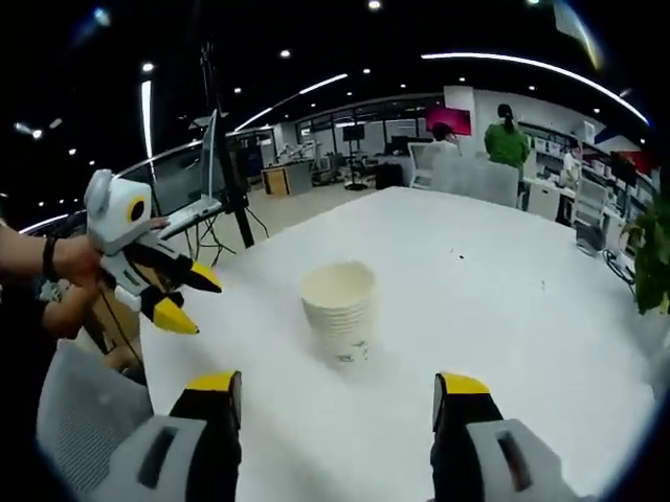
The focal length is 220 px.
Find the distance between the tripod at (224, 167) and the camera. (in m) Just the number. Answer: 0.533
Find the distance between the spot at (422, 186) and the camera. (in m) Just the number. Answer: 1.626
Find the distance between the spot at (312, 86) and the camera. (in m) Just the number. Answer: 3.268
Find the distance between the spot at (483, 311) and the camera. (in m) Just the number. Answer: 0.285
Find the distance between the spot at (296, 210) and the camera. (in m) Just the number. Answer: 3.307
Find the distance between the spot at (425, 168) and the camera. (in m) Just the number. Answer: 1.534
